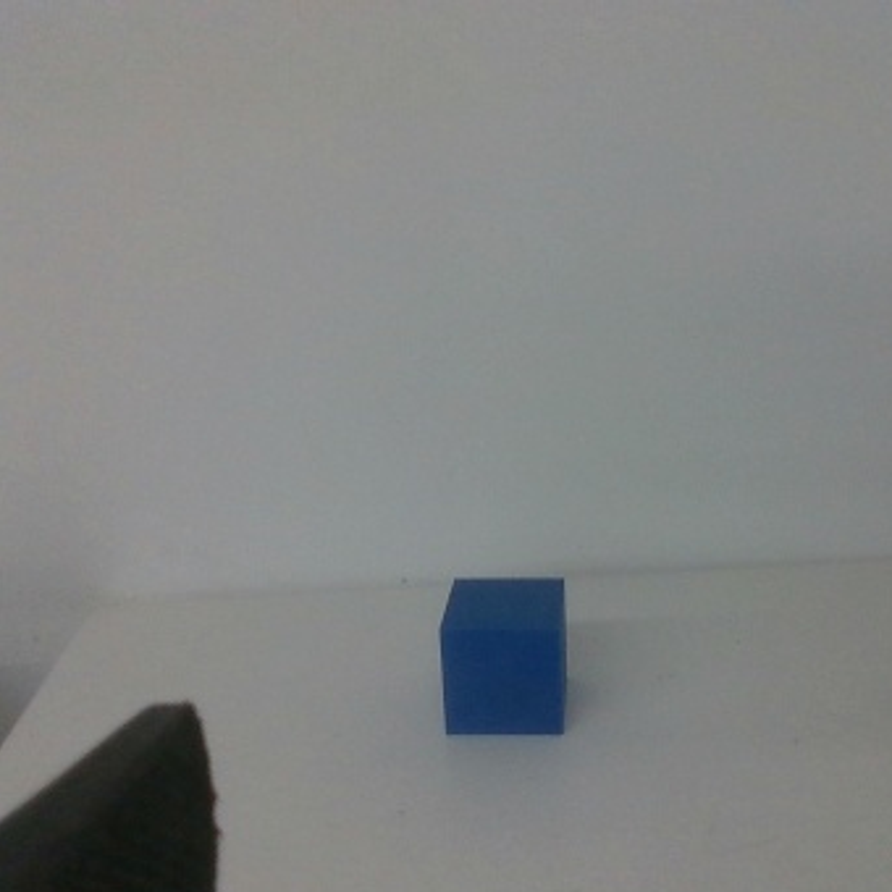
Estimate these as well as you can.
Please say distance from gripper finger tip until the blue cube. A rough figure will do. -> approx. 39 cm
